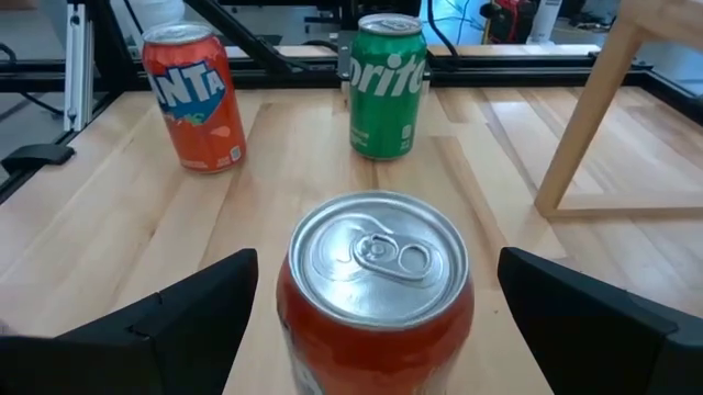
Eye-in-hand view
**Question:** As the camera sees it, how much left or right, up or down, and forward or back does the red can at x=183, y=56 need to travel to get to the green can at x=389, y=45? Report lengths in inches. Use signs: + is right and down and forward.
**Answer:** (+6.2, -0.5, +0.5)

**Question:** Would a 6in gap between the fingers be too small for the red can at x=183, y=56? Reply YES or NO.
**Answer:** NO

